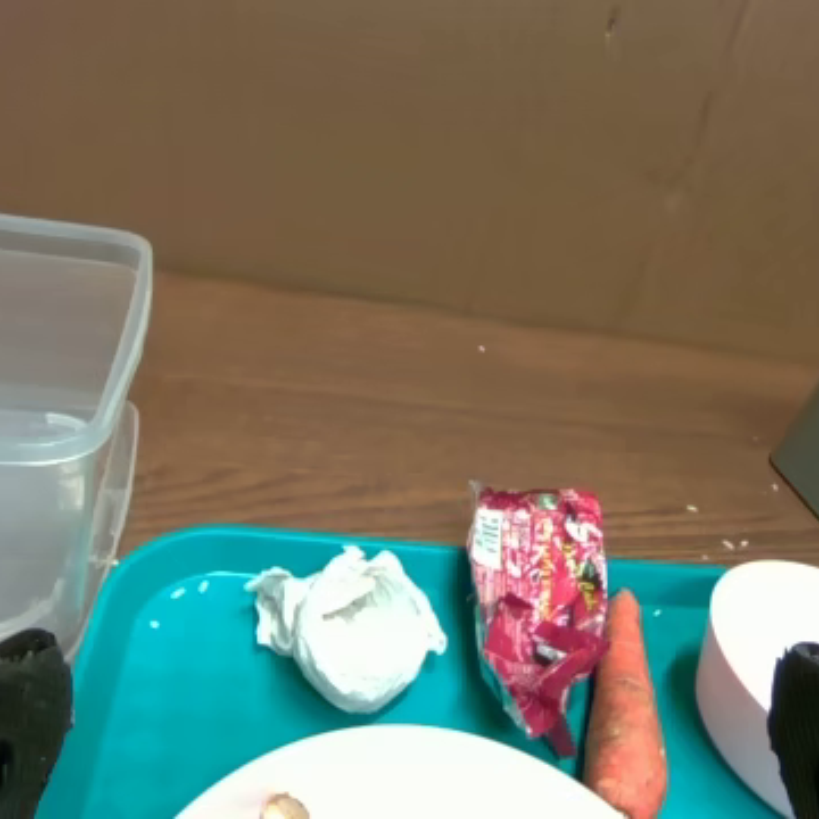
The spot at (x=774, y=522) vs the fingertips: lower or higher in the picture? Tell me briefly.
In the picture, the spot at (x=774, y=522) appears higher than the fingertips.

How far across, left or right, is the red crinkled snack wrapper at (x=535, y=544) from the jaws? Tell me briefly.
Roughly 53 millimeters right for the red crinkled snack wrapper.

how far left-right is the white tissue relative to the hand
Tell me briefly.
28 millimeters left.

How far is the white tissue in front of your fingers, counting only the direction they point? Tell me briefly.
148 millimeters ahead.

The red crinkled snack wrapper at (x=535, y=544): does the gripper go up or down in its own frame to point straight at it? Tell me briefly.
It's down in the gripper's frame.

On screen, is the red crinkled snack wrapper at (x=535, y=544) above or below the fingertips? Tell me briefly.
In the shot, the red crinkled snack wrapper at (x=535, y=544) is above the fingertips.

